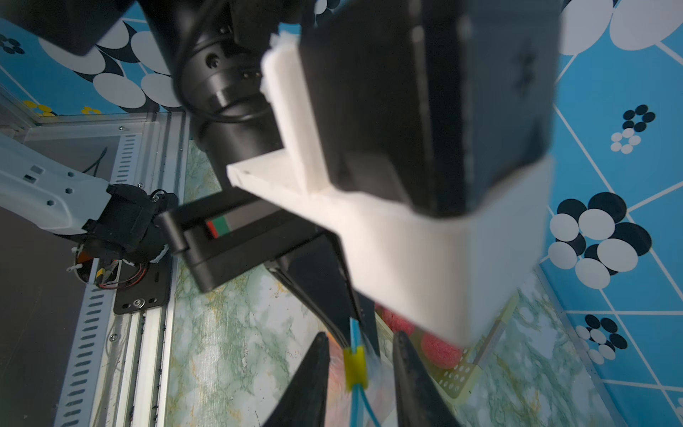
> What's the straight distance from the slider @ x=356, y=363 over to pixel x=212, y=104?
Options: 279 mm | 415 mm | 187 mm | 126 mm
126 mm
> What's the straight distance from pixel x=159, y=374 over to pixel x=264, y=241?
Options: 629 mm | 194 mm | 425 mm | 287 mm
425 mm
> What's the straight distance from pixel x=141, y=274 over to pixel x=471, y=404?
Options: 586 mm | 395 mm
586 mm
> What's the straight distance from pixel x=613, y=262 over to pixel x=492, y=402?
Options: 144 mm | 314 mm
314 mm
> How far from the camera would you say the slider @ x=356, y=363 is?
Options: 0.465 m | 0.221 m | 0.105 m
0.105 m
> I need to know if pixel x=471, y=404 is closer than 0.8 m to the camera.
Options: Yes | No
Yes
